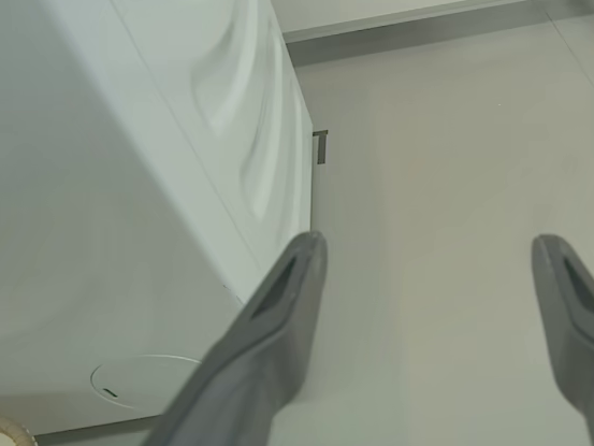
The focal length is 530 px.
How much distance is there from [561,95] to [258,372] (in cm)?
84.5

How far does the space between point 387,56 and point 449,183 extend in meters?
0.390

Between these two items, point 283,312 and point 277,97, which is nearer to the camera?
point 283,312

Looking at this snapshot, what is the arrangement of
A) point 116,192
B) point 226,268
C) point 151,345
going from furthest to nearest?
point 151,345
point 226,268
point 116,192

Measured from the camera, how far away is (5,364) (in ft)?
1.551

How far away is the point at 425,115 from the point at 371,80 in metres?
0.163

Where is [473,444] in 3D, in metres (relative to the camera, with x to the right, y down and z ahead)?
(0.159, 0.203, 0.462)

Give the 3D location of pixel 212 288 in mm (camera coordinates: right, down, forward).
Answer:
(-59, 48, 402)

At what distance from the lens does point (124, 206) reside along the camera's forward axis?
1.119 feet

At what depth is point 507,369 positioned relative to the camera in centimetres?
49.9

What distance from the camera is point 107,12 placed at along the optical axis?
0.293 m

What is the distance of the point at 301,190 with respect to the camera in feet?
2.216

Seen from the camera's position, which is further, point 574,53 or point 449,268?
point 574,53

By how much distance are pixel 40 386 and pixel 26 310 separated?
11.8 centimetres

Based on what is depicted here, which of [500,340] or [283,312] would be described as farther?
[500,340]

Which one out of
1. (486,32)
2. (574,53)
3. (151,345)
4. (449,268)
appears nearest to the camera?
(151,345)

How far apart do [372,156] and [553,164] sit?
10.48 inches

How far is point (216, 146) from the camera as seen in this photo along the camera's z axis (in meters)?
0.416

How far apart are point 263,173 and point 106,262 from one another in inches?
7.59

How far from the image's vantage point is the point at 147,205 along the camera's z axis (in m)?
0.341

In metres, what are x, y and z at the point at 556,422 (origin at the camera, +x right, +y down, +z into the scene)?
(0.235, 0.185, 0.449)

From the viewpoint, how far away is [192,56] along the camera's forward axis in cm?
39.9

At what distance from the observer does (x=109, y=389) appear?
50.8 centimetres
